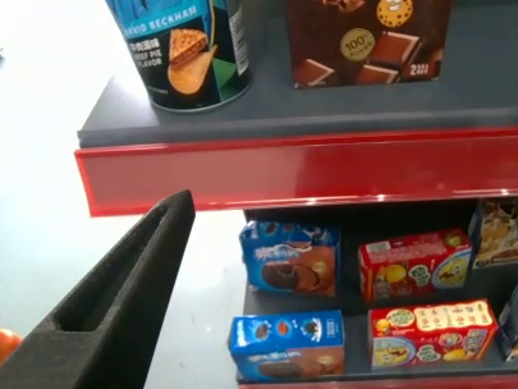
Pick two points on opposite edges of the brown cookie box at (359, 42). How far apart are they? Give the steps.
True size ≈ 8.8 cm
Edge pixels: (289, 42), (444, 42)
Apparent size = 444 - 289 = 155 px
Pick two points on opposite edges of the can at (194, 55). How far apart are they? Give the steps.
True size ≈ 6.5 cm
Edge pixels: (132, 55), (247, 55)
Apparent size = 247 - 132 = 115 px
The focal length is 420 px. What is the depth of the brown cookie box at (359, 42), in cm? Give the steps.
Depth = focal length · true size / apparent size = 420 · 8.8 / 155 = 23.8 cm
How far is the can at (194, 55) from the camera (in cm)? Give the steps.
Depth = focal length · true size / apparent size = 420 · 6.5 / 115 = 23.7 cm
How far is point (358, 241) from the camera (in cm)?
64.8
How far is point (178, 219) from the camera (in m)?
0.115
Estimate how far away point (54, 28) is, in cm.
221.5
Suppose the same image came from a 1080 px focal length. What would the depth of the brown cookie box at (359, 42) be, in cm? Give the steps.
Depth = focal length · true size / apparent size = 1080 · 8.8 / 155 = 61.3 cm
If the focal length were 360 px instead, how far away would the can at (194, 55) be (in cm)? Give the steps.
Depth = focal length · true size / apparent size = 360 · 6.5 / 115 = 20.3 cm
